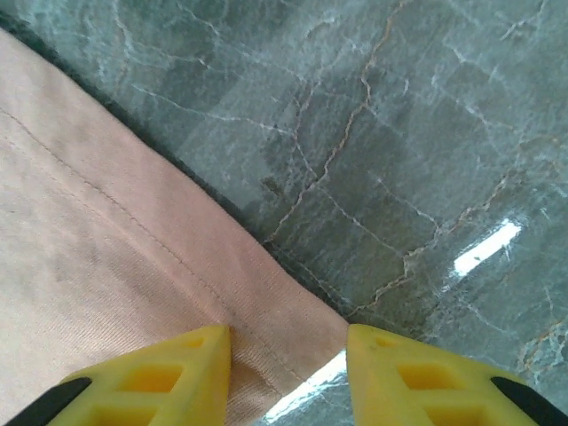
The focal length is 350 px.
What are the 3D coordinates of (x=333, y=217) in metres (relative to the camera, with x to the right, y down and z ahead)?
(0.011, 0.002, 0.087)

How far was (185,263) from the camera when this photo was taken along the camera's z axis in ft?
0.303

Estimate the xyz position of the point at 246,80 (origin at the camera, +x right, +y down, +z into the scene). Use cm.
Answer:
(-1.0, -3.1, 8.1)

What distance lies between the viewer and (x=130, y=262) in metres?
0.095

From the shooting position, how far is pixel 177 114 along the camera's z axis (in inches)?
3.39

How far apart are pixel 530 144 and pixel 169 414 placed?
0.088 m

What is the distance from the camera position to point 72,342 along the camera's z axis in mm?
104

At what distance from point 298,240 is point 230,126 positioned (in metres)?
0.033

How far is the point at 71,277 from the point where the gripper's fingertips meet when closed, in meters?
0.065

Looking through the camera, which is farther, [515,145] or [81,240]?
[81,240]

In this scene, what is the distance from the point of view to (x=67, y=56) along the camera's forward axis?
0.087m

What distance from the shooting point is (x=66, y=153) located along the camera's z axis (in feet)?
0.304

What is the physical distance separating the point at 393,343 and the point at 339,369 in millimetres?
26

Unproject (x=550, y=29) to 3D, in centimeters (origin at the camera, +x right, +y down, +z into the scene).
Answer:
(5.3, -3.6, 6.9)

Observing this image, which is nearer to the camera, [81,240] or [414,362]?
[414,362]

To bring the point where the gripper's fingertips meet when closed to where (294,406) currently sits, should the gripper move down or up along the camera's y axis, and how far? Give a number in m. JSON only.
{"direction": "down", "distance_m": 0.024}

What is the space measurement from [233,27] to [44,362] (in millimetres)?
116

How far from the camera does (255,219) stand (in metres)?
0.090

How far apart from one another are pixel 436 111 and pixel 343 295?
0.165ft

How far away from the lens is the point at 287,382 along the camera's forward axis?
9.7 centimetres

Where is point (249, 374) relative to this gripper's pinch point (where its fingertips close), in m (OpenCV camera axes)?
(-0.011, 0.011, 0.004)

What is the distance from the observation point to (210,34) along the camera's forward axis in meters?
0.080

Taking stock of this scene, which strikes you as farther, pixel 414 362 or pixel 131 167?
pixel 131 167

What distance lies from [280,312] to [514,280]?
0.192 feet

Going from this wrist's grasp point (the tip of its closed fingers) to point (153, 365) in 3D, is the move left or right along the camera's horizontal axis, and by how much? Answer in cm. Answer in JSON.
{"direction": "left", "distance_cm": 2.8}
